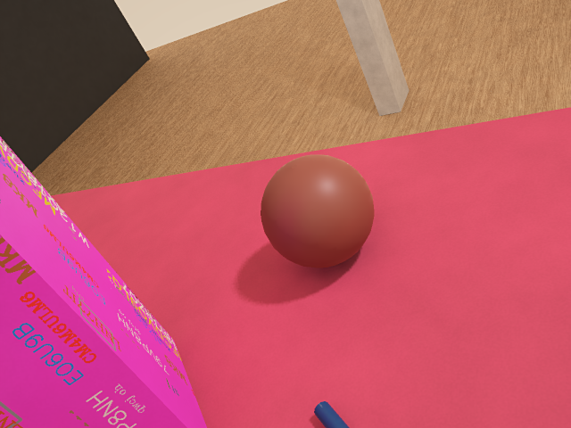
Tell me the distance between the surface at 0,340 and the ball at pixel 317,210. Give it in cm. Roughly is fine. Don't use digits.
ten centimetres
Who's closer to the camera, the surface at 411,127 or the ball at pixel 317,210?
the ball at pixel 317,210
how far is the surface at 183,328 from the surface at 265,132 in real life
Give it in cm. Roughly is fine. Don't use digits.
two hundred fifty-six centimetres
